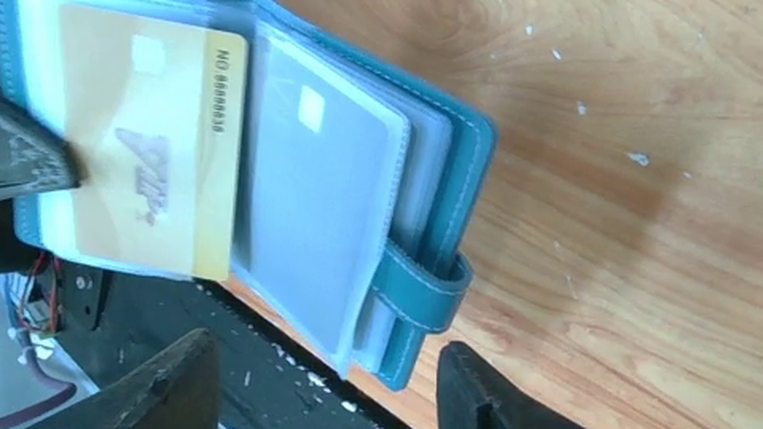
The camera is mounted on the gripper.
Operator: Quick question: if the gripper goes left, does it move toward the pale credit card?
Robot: yes
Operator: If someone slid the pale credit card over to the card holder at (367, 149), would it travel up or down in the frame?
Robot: down
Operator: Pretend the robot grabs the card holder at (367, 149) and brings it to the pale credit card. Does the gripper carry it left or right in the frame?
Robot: left
